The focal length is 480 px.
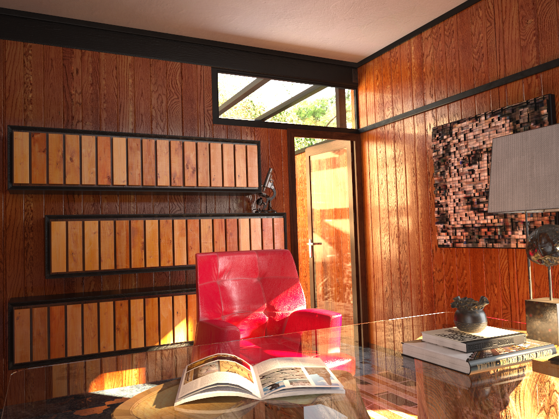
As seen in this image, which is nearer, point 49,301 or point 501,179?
point 501,179

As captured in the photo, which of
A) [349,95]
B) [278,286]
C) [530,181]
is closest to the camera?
[530,181]

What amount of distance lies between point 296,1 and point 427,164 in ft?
4.95

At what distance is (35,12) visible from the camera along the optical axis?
325cm

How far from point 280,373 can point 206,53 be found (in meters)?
3.03

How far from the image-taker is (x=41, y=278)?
10.5ft

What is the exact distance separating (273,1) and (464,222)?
194cm

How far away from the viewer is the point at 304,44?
12.9 ft

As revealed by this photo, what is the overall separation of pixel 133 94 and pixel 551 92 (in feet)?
8.95

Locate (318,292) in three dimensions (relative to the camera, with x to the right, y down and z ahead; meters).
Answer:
(0.39, 0.82, 4.79)

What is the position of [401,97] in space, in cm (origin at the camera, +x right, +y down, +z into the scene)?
(98, -90, 390)

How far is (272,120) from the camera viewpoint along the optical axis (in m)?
4.04

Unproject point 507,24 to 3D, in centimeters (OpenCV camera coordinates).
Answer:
(142, -115, 301)

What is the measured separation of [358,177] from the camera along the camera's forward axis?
4.36 metres

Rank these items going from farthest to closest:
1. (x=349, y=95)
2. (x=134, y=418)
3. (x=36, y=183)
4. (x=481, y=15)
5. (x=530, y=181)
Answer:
(x=349, y=95) → (x=481, y=15) → (x=36, y=183) → (x=530, y=181) → (x=134, y=418)

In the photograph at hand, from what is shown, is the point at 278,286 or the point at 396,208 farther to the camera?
the point at 396,208

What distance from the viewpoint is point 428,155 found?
3.63 meters

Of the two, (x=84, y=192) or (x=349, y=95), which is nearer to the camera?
(x=84, y=192)

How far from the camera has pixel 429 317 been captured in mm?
2234

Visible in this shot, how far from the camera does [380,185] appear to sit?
415cm

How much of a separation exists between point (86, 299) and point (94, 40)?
5.94ft

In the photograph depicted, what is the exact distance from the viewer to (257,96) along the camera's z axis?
3994 millimetres

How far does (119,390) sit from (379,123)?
3336mm
